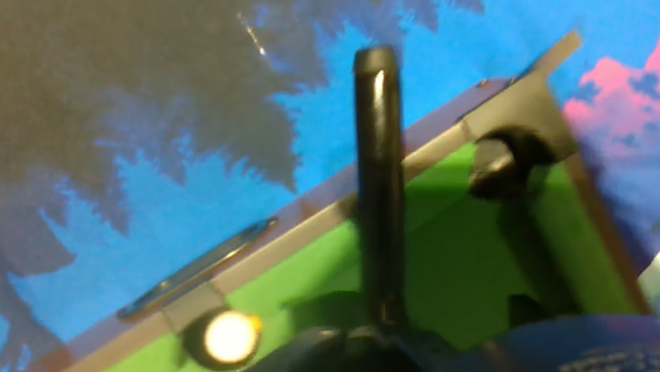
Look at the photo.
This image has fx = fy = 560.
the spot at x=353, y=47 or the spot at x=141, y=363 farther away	The spot at x=353, y=47
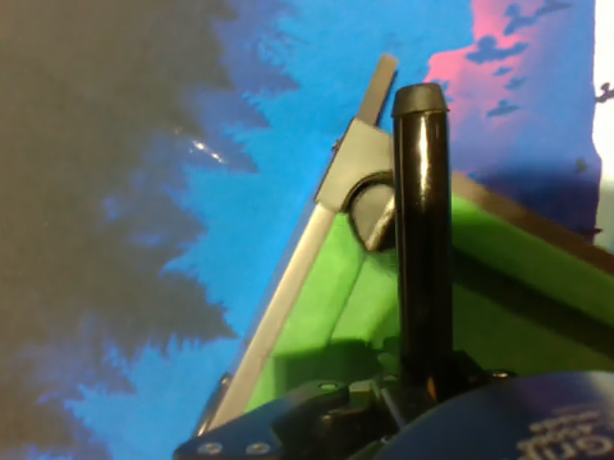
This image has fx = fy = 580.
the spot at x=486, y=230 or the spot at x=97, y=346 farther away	The spot at x=97, y=346
